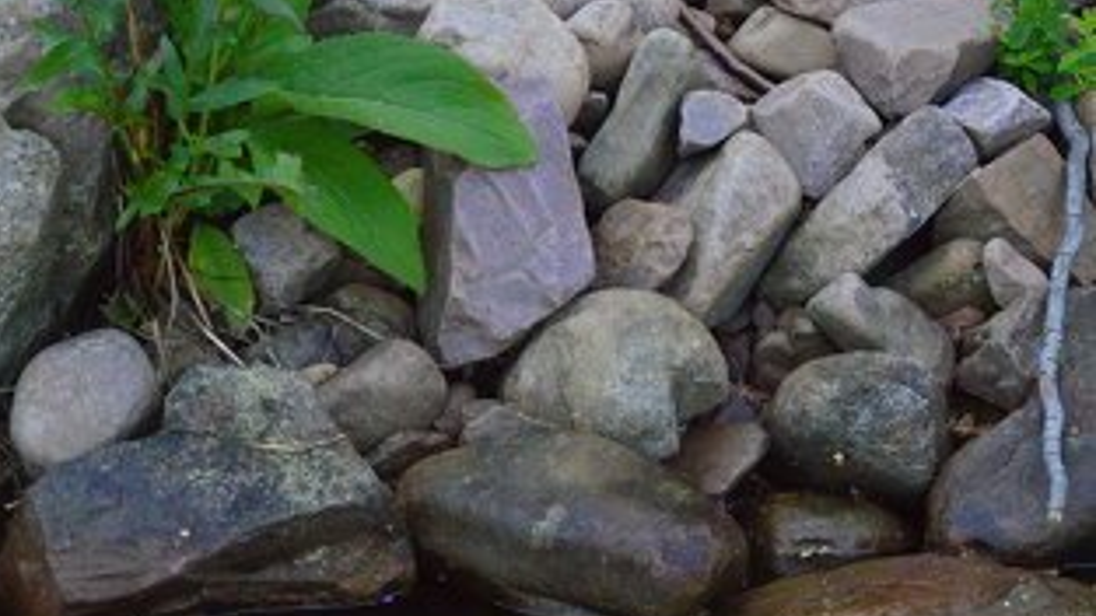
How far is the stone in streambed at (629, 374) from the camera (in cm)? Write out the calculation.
Edges: (534, 337), (727, 401)
Real size ≈ 33.2 cm
Size in the image = √((727 - 534)² + (401 - 337)²) = 203 px
Focal length ≈ 2730 px
Depth = focal length · real size / size in the image = 2730 · 33.2 / 203 = 446.5 cm
